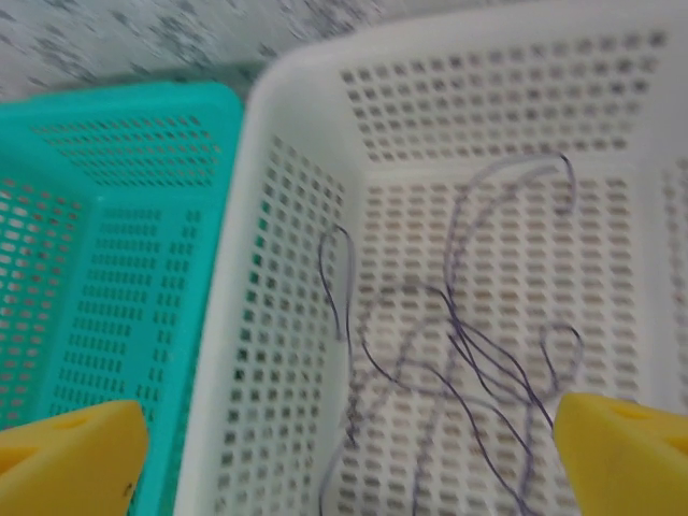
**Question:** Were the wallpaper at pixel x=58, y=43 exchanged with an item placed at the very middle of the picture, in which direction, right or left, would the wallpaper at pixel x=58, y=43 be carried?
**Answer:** right

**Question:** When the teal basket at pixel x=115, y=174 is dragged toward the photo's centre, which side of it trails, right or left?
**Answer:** left

